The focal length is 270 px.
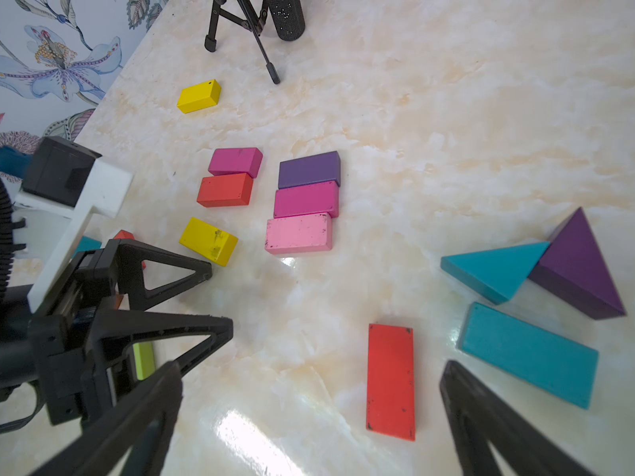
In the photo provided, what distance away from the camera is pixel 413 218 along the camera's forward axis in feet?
0.73

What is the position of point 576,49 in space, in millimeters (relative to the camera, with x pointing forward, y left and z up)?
(220, -213, 145)

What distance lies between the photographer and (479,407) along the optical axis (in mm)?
77

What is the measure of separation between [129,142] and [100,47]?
11.87 inches

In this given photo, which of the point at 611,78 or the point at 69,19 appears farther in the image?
the point at 69,19

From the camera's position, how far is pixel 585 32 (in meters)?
0.22

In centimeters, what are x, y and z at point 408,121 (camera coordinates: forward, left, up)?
(25.1, -8.6, 10.3)

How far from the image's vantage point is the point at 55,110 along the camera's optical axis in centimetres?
50.0

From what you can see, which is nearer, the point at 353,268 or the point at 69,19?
the point at 353,268

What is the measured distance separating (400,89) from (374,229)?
142mm

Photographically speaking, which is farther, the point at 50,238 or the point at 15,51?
the point at 15,51

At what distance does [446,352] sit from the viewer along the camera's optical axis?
0.610 ft

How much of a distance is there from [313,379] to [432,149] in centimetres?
20.4

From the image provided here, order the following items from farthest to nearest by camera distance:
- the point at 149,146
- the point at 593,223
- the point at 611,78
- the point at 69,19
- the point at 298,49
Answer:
the point at 69,19, the point at 149,146, the point at 298,49, the point at 611,78, the point at 593,223

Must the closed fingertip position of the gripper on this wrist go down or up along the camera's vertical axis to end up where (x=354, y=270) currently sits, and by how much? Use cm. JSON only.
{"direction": "up", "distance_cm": 2.3}

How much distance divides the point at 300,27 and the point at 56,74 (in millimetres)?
507

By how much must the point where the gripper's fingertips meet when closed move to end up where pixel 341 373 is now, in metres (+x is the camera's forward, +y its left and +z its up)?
(0.107, -0.019, -0.047)

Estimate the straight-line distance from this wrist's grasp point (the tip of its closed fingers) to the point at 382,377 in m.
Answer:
0.10

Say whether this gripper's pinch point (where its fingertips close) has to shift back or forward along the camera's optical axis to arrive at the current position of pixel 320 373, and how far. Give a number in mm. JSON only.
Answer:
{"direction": "forward", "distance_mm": 111}

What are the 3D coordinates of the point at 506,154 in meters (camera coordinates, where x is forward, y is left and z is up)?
(0.213, -0.149, 0.062)

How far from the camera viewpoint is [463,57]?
25.3cm

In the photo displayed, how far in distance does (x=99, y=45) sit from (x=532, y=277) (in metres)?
0.79

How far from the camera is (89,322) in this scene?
0.509ft

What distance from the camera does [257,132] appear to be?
317 millimetres

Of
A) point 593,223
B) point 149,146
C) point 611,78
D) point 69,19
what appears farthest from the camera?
point 69,19

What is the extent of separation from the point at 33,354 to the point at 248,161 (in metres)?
0.21

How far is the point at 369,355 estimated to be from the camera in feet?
0.61
